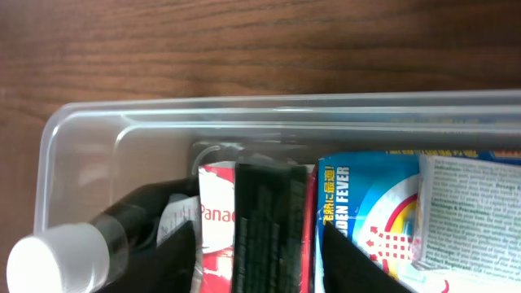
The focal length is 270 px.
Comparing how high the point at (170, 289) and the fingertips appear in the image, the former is lower.
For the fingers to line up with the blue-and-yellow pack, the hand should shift 5.6 centimetres right.
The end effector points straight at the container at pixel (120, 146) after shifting 7.7 centimetres left and 1.0 centimetres up.
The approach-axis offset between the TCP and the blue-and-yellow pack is 4.3 centimetres.
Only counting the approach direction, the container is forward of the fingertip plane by 6.0 centimetres.
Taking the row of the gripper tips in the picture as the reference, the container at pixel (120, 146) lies above it.
